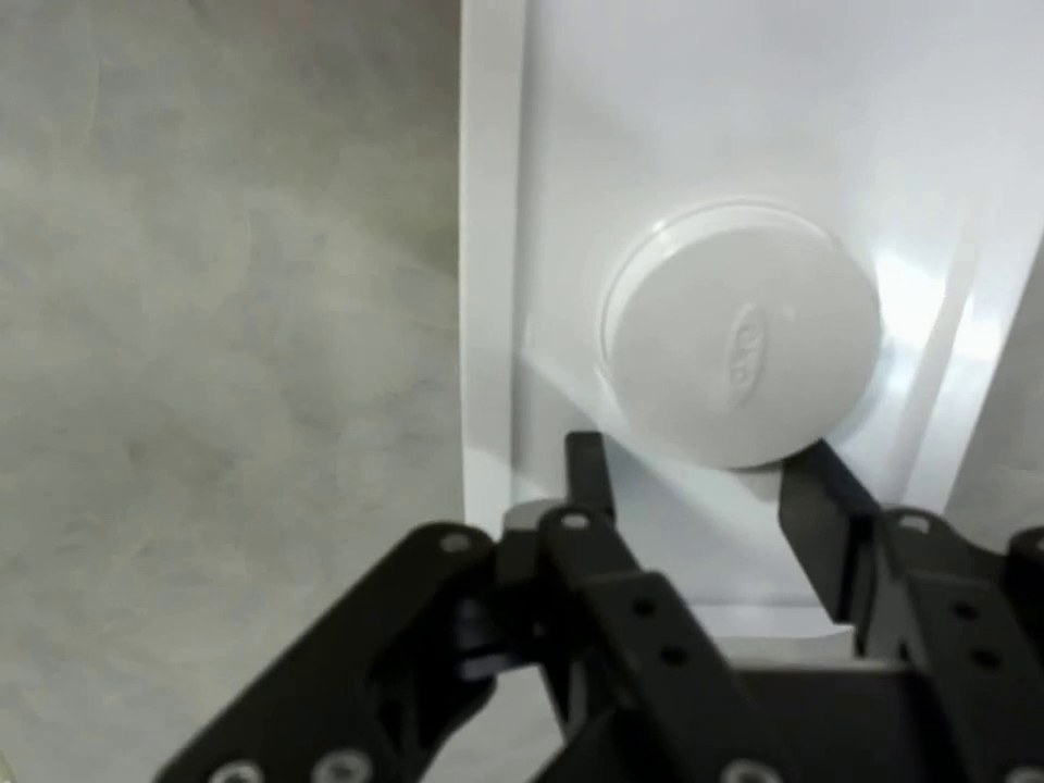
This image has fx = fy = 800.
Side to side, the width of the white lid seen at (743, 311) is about 5.3 centimeters.
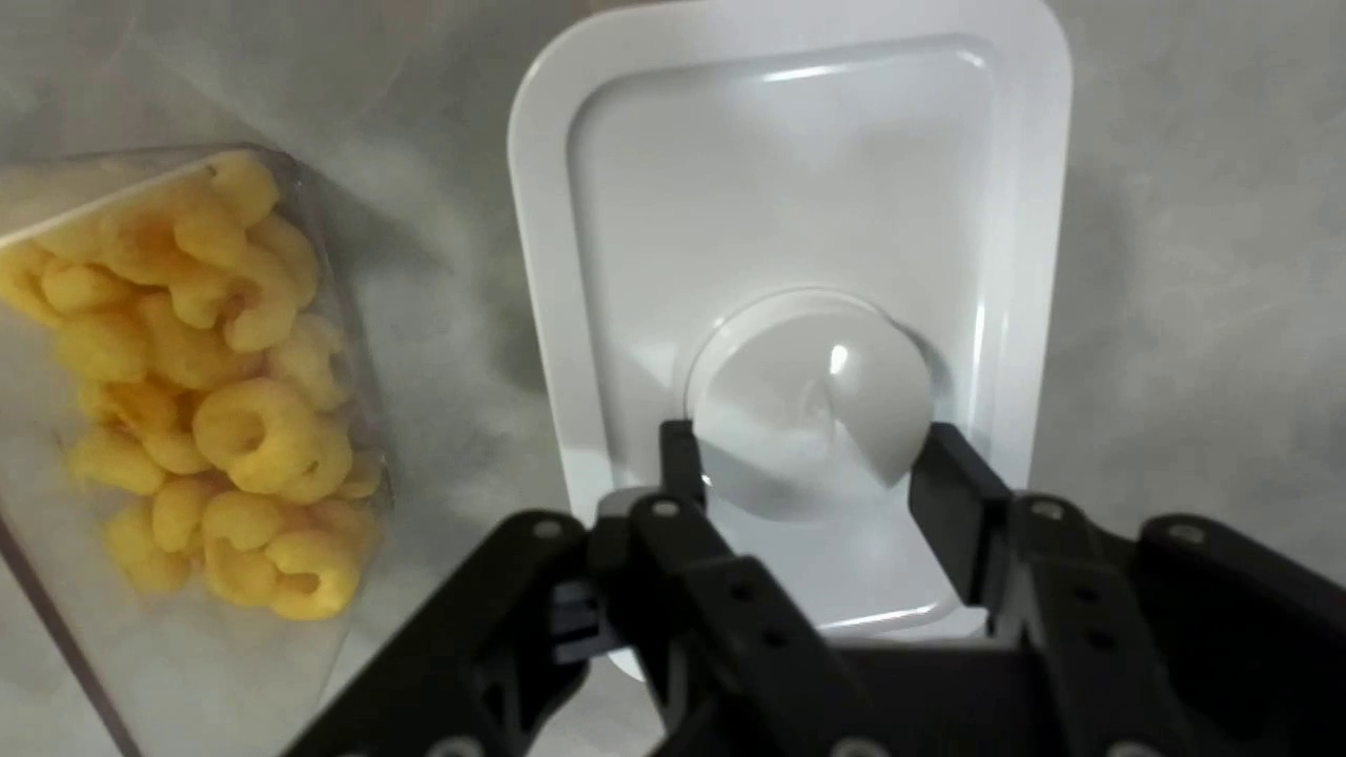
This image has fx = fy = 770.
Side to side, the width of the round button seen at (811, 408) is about 5.1 centimeters.
